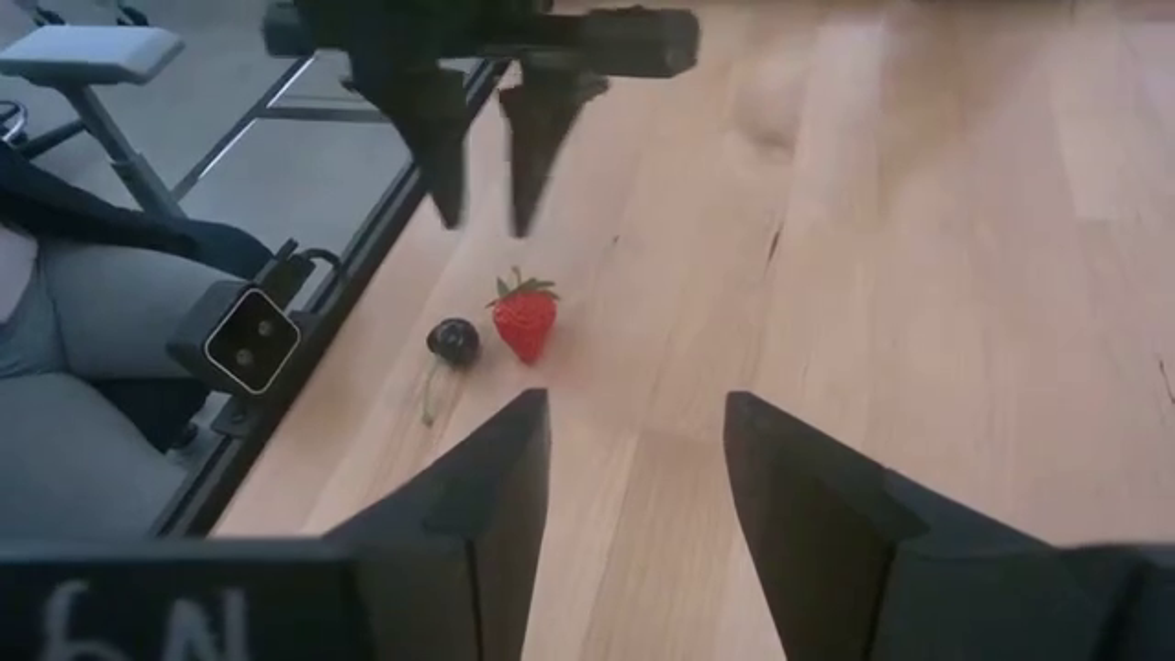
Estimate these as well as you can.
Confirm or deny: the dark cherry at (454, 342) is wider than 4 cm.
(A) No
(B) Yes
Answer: (A) No
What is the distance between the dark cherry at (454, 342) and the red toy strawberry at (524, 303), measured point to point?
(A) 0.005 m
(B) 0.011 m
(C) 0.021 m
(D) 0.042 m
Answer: (D) 0.042 m
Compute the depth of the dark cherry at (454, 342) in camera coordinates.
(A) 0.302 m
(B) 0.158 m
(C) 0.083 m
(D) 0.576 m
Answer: (A) 0.302 m
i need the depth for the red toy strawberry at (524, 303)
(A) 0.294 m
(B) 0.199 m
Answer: (A) 0.294 m
